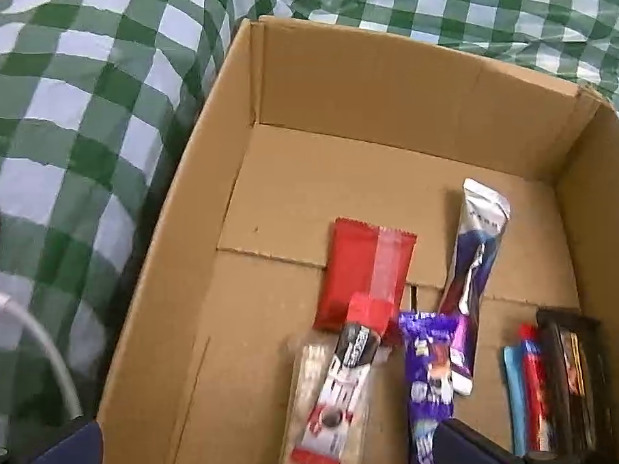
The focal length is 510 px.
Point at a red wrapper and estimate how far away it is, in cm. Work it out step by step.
Position in the image: (370, 258)
Opposite edges: (325, 272), (404, 288)
Size in the image = sqrt((404 - 325)^2 + (288 - 272)^2) = 81 px
Actual size ≈ 5.2 cm
Depth = focal length * actual size / size in the image = 510 * 5.2 / 81 = 32.7 cm
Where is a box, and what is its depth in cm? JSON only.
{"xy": [320, 122], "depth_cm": 38.4}
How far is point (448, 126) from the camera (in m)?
0.361
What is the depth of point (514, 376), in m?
0.285
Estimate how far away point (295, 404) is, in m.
0.254
